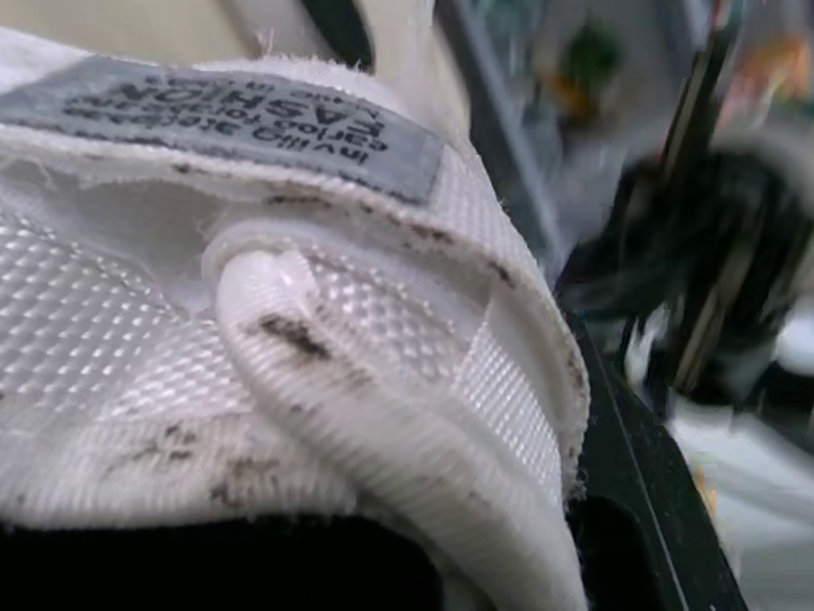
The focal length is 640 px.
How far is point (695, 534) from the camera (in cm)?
6.0
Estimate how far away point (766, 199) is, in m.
0.16
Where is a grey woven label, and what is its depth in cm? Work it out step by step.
Pixel: (216, 113)
Edges: (39, 80), (439, 159)
Size in pixels = √((439 − 39)² + (159 − 80)²) = 408 px
Real size ≈ 3.9 cm
Distance from the camera = focal length × real size ÷ size in pixels = 640 × 3.9 ÷ 408 = 6.1 cm
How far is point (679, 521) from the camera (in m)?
0.06
